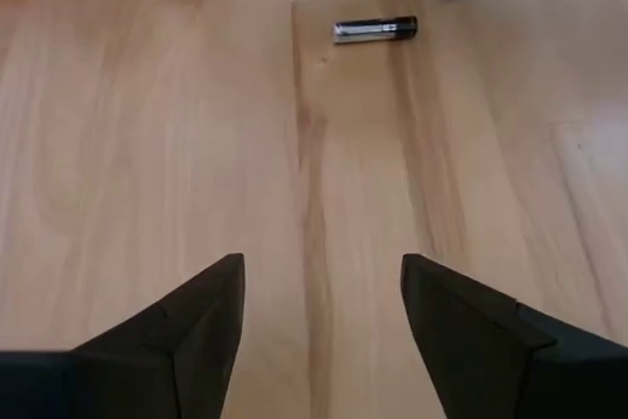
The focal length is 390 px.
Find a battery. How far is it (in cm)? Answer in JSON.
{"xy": [385, 29], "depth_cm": 20.1}
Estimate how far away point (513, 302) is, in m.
0.077
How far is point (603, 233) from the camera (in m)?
0.170
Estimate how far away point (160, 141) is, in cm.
17.8
